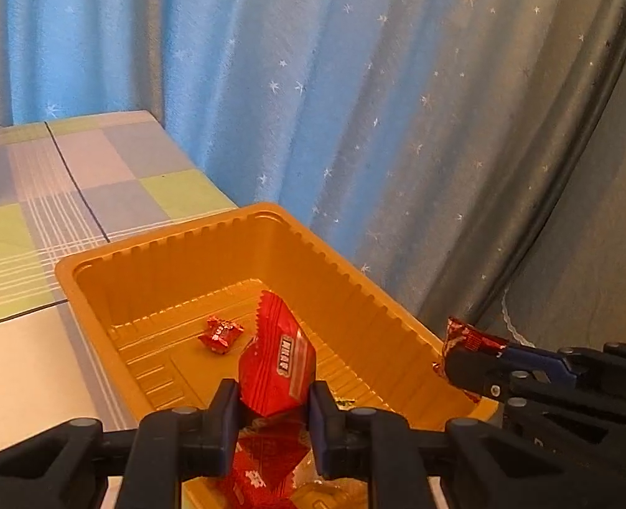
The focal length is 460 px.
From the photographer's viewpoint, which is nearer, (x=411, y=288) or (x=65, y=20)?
(x=65, y=20)

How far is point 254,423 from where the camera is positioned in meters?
0.128

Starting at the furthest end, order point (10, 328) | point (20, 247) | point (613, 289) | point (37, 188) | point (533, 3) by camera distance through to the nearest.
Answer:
point (613, 289) → point (533, 3) → point (37, 188) → point (20, 247) → point (10, 328)

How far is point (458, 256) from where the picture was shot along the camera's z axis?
135.6 centimetres

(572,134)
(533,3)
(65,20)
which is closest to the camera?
(65,20)

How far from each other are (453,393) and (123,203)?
0.389m

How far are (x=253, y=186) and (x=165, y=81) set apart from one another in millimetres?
278

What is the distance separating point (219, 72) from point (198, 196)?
1.230ft

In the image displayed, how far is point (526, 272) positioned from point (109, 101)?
3.502ft

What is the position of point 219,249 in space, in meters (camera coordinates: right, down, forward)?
(-0.082, -0.005, 0.403)

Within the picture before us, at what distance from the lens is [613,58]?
0.893 metres

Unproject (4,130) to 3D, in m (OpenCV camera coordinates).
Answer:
(-0.453, -0.193, 0.566)

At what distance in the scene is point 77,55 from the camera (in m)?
0.678

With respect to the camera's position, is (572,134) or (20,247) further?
(572,134)

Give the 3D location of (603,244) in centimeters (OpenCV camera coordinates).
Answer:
(66.3, -3.1, 91.3)

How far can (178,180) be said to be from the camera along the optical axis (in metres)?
0.553

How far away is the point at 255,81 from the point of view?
79.9 centimetres

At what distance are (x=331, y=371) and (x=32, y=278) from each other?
27.8 centimetres

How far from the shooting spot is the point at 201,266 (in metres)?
0.393

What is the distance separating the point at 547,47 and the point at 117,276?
3.545 feet

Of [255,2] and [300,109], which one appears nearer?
[255,2]

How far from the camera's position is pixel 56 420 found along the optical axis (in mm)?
272

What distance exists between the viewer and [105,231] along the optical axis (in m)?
0.440
